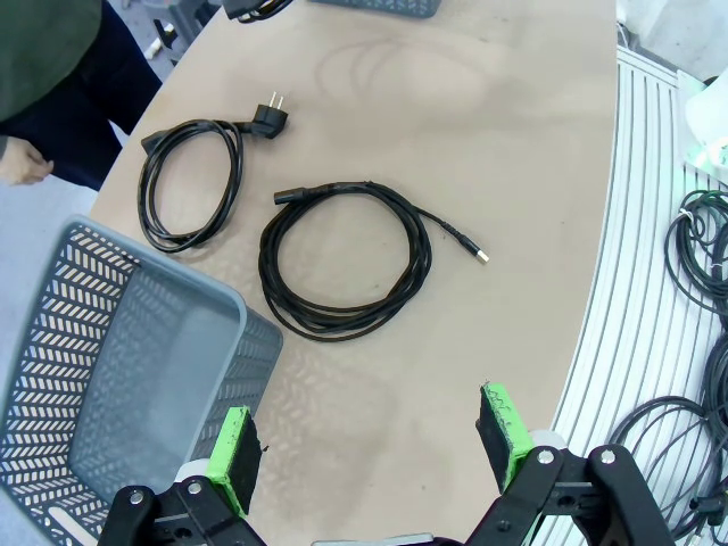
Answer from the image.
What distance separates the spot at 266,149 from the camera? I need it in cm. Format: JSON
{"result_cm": 44.8}
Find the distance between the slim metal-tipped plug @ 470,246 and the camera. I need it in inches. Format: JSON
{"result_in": 15.4}
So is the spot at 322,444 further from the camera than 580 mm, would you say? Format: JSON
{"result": false}
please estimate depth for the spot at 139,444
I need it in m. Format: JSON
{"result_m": 0.379}
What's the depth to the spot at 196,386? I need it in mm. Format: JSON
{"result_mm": 390}
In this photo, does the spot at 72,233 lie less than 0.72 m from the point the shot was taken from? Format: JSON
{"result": true}
